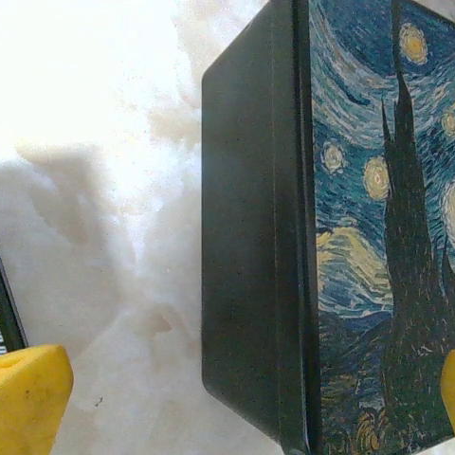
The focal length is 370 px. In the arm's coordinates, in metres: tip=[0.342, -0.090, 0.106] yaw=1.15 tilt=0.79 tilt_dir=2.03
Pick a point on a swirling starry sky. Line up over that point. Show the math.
Swirling starry sky: at (383, 237)
Where the gripper would land: (146, 325)
Error right in the picture ≈ 0.058 m
Error up in the picture ≈ 0.037 m
Picture right, in the arm's axes = (cos(yaw), sin(yaw)) = (cos(1.15), sin(1.15)) = (0.408, 0.913)
Picture up, in the arm's axes = (-sin(yaw), cos(yaw)) = (-0.913, 0.408)
Move = error right × picture right + error up × picture up = 0.058 × (0.408, 0.913) + 0.037 × (-0.913, 0.408) = (-0.010, 0.068) m
New position = tip + move = (0.342, -0.090) + (-0.010, 0.068) = (0.332, -0.022) m
Distance to move = √((-0.010)² + 0.068²) = 0.069 m
Already lined up (within 0.02 m)? 0.069 ≥ 0.02, so no
